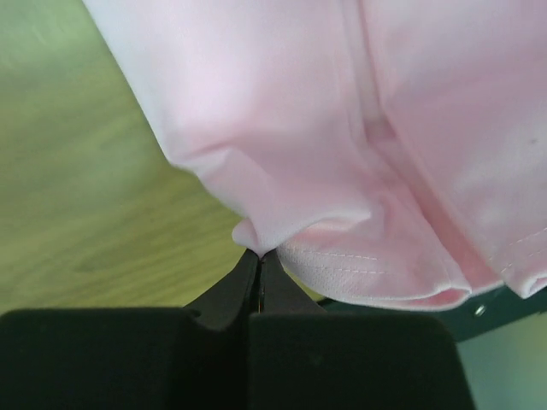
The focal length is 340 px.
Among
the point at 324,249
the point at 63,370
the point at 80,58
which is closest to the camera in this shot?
the point at 63,370

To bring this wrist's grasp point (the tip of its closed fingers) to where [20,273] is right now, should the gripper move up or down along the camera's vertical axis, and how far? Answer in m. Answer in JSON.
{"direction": "down", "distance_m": 0.024}

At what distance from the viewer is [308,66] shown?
7.21 inches

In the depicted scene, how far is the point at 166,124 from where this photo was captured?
7.21 inches

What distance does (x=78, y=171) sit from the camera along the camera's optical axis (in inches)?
7.58

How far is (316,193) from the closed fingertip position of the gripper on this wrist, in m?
0.039

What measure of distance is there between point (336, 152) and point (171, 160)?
100 millimetres

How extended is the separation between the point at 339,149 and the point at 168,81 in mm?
106

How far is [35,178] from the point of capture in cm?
19.0

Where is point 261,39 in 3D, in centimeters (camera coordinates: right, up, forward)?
(-0.8, 8.8, 17.2)

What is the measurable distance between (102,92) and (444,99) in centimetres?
19.2

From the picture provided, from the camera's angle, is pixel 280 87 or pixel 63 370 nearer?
pixel 63 370

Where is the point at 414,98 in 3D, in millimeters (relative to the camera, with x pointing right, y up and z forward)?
(83, 66, 199)

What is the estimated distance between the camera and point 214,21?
16.4 centimetres

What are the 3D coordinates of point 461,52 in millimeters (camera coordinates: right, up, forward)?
(107, 90, 191)

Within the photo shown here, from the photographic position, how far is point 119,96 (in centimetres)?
17.7

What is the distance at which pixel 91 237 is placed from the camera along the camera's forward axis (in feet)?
0.708

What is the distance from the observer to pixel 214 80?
0.178 m

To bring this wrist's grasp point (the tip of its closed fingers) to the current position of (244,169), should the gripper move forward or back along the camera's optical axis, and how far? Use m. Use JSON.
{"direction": "forward", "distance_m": 0.032}

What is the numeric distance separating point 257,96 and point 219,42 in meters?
0.034

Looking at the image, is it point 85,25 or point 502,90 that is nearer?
point 85,25

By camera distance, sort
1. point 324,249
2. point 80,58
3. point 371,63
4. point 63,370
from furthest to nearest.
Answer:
point 371,63, point 80,58, point 324,249, point 63,370

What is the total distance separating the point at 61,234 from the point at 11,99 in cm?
8.3

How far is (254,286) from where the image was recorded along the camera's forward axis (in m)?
0.099

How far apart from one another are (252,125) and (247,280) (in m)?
0.117

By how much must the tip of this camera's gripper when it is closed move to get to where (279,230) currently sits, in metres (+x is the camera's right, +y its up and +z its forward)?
(0.008, 0.010, -0.009)

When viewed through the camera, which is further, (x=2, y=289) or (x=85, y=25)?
(x=2, y=289)
